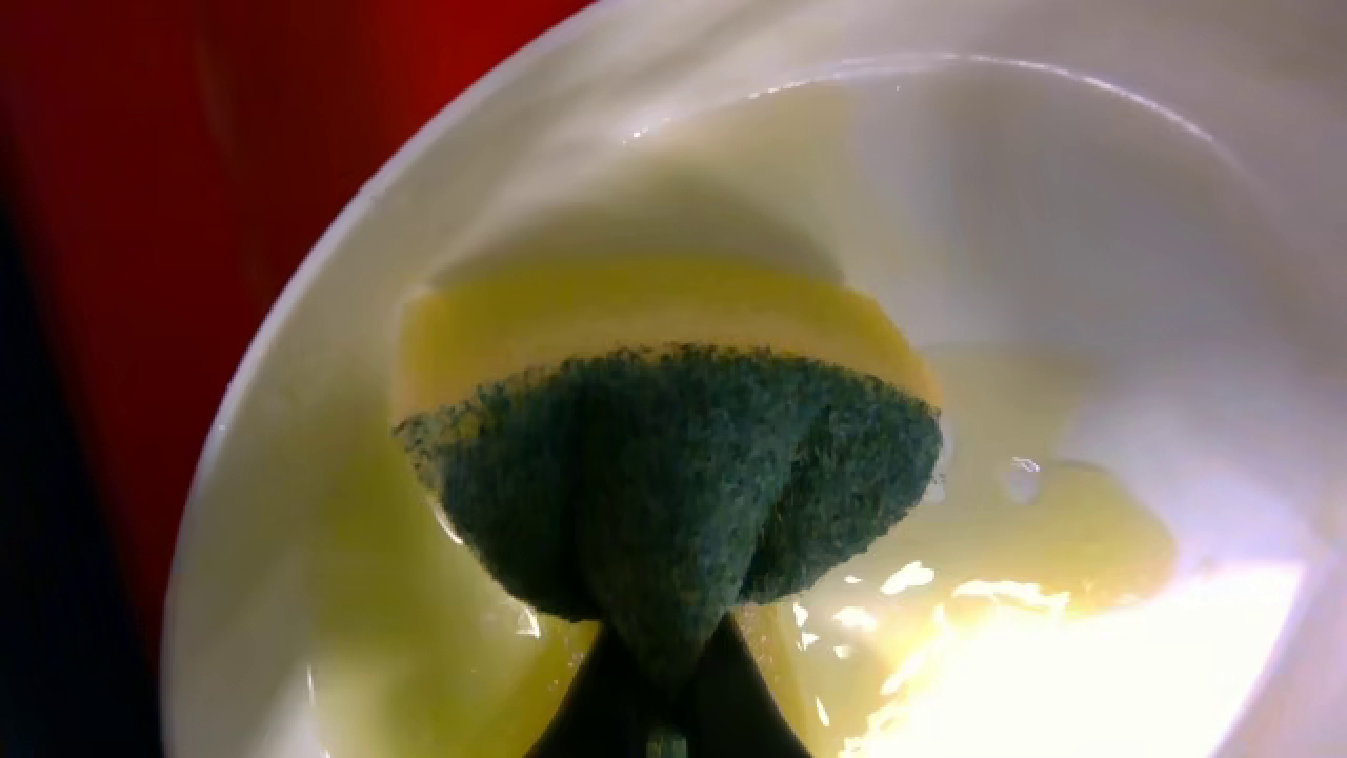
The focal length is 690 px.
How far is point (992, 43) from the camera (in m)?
0.081
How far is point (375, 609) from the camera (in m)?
0.089
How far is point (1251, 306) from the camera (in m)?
0.097
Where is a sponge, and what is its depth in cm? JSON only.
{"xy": [666, 432], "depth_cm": 6.9}
